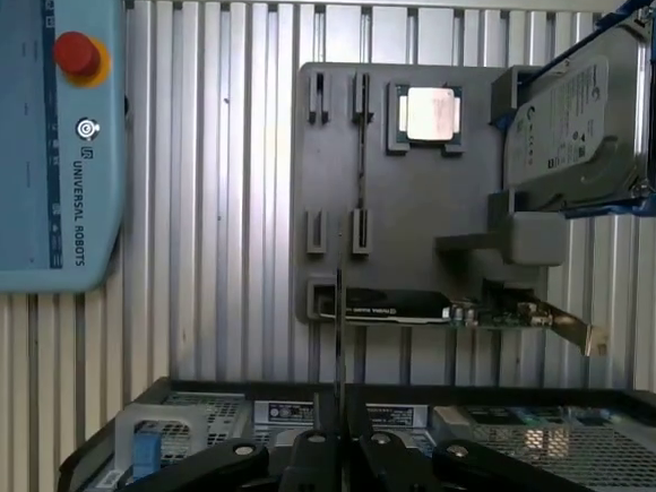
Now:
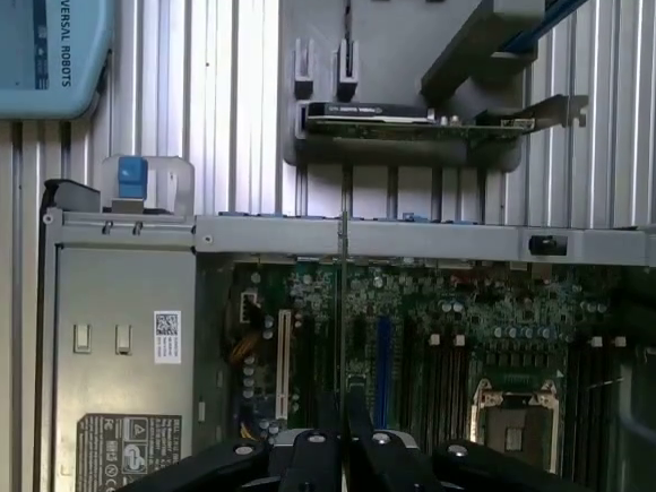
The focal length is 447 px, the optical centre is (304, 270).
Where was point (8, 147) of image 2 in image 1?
[24, 310]
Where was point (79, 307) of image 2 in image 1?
out of view
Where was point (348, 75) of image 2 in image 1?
[362, 244]
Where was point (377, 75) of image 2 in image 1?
[390, 233]
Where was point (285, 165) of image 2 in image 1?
[297, 325]
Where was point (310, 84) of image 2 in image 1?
[322, 254]
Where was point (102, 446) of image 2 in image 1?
out of view
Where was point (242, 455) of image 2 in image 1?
on the gripper
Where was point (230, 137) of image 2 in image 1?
[242, 296]
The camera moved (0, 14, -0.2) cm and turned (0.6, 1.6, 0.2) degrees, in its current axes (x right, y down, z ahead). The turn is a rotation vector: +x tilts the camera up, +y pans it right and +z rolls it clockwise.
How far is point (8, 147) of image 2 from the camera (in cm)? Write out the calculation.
In image 1: (24, 310)
Lens distortion: small
Without the rotation = (24, 310) rotated by (-0.6, -1.6, -0.2) degrees = (6, 317)
Shift in y = 317 - 147 = 170 px
Pixels from centre = 317 - 270 = 47 px
Depth = (focal length * move down - pixels from centre * move ahead) / shift = (447 * 14 - 47 * (-0.2)) / 170 = (6258 - (-9.4)) / 170 = 6267.4 / 170 = 36.9 cm
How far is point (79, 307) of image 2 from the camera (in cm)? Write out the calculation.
In image 1: out of view, so can't triangulate
Estimated depth ≈ 21.2 cm
